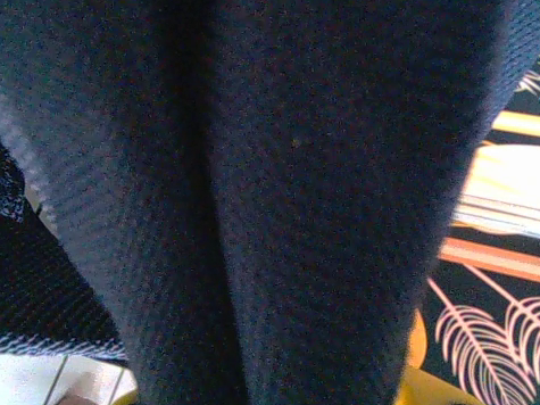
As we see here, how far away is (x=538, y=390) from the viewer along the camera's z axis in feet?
2.284

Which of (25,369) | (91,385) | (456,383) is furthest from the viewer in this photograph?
(456,383)

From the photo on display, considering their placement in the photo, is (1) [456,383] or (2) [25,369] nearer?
(2) [25,369]

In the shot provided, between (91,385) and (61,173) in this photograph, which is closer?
(61,173)

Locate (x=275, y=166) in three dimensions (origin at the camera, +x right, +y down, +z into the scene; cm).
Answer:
(0.1, -0.4, 5.1)

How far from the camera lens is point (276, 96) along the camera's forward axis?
0.050m

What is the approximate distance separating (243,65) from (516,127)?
2.087 ft

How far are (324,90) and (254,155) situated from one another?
1.1cm

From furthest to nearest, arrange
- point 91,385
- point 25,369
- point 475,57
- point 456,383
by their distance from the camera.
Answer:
point 456,383 > point 91,385 > point 25,369 > point 475,57

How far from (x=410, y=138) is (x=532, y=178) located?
0.745 m

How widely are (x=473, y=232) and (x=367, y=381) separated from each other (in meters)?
0.831

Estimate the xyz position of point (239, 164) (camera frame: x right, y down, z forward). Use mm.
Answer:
(-4, -4, 53)

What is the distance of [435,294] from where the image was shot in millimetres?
781

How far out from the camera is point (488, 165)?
2.267 feet

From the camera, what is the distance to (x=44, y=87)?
0.054m

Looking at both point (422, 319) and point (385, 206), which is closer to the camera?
point (385, 206)

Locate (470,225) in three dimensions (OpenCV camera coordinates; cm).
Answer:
(36.3, 4.2, 80.7)

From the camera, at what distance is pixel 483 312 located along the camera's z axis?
75.4cm

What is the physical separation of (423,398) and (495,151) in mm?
671

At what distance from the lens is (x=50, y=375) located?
35.3 centimetres

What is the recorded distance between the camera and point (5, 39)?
0.173 feet

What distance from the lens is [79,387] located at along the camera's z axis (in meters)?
0.392

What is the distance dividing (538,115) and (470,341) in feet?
1.281
